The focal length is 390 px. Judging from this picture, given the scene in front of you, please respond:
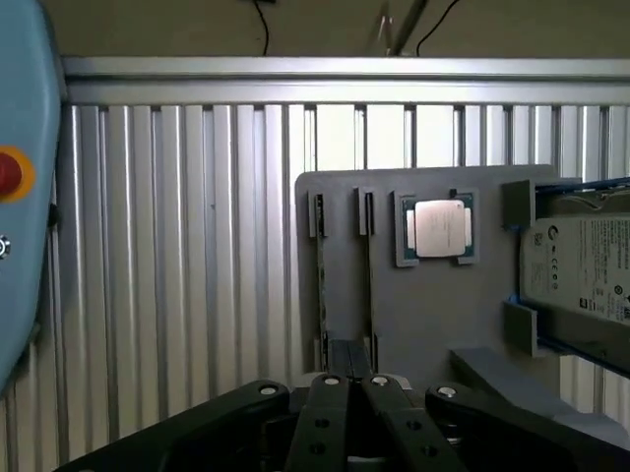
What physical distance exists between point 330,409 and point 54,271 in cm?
30.0

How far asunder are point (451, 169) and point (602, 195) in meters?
0.108

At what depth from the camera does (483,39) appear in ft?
3.736

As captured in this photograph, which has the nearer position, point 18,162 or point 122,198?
point 18,162

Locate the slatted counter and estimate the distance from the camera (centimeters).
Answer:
(177, 275), 30.9 centimeters

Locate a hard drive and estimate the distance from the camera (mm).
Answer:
[580,271], 237 mm

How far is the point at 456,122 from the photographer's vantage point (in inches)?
12.40

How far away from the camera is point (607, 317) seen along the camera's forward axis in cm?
21.8

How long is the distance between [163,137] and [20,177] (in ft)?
0.329

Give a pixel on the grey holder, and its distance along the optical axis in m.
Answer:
(414,316), 0.307 m

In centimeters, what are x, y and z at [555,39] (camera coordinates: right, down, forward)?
(71.8, -59.8, 113.8)

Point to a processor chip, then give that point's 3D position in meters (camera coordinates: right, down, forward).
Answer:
[437,227], at (0.093, -0.010, 0.292)

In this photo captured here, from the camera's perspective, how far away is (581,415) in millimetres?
181

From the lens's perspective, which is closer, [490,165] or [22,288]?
[22,288]

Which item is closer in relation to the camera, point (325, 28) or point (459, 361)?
point (459, 361)

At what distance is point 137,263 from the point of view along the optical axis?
307mm

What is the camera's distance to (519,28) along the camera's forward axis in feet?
3.750

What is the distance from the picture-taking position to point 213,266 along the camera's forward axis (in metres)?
0.310

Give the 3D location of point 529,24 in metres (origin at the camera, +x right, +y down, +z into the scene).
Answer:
(0.642, -0.648, 1.144)

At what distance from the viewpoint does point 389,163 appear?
31.1 centimetres

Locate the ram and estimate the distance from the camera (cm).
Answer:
[322, 294], 30.0 cm

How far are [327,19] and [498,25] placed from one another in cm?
51.2
